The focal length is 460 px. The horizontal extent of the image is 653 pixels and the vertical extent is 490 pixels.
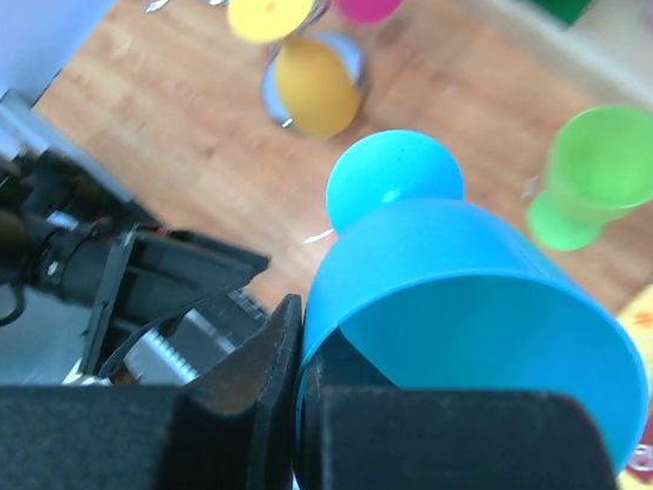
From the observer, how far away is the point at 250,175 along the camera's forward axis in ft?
2.041

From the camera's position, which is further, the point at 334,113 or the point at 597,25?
the point at 597,25

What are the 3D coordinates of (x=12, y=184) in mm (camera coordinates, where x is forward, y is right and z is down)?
(361, -247, -47)

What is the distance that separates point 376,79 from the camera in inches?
23.78

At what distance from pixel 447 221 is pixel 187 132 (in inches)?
24.31

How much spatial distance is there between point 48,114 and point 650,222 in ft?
2.839

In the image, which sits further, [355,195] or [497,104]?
[497,104]

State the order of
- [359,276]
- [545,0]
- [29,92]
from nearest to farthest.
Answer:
[359,276] → [545,0] → [29,92]

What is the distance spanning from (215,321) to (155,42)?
0.460 metres

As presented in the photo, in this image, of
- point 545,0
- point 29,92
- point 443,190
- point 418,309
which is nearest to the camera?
point 418,309

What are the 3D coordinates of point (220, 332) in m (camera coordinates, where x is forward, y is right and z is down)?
(0.579, -0.133, 0.110)

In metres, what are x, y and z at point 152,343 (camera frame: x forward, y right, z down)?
(0.601, -0.227, 0.128)

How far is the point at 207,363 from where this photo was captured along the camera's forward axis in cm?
57.3

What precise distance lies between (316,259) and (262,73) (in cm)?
28.8

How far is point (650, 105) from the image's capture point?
45.6cm

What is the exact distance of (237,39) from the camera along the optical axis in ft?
2.239

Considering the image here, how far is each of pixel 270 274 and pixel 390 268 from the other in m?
0.487

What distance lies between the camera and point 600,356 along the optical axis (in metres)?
0.119

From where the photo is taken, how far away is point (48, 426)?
3.3cm

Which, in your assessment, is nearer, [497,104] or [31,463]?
[31,463]

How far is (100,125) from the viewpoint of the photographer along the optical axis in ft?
2.355

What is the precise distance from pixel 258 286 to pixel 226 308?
51 mm

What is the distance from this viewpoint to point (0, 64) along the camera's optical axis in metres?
0.761
